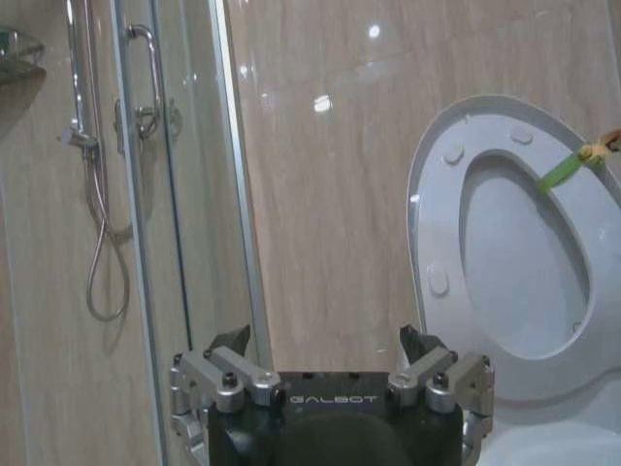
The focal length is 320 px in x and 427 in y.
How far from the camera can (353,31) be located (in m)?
0.95

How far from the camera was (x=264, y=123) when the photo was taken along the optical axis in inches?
38.31

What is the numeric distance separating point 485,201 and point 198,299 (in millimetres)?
596

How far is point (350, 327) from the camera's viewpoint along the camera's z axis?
2.921ft

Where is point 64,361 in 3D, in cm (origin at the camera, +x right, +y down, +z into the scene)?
(-82.0, 31.4, 105.4)

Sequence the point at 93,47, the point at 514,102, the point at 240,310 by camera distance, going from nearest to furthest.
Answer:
the point at 514,102, the point at 240,310, the point at 93,47

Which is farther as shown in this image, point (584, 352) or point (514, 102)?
point (514, 102)

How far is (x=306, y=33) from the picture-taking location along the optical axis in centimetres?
97.2

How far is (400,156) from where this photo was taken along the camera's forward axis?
91.7cm

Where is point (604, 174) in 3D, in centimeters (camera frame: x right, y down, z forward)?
(52.4, -8.3, 55.4)

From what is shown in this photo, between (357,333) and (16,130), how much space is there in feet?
4.24

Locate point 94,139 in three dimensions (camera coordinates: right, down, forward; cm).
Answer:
(-70.0, -23.7, 102.5)

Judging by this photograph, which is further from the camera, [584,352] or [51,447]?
[51,447]

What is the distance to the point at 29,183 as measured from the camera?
1109 mm

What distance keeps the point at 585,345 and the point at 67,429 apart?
1.40m

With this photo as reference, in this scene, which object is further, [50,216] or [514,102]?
[50,216]

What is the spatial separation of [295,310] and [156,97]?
54.0cm

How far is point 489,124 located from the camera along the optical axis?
2.143ft

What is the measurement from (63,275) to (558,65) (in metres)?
1.62

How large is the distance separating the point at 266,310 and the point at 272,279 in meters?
0.07

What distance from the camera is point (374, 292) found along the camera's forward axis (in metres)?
0.89

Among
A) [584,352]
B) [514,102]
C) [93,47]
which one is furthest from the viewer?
[93,47]

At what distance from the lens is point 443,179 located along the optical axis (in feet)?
2.11
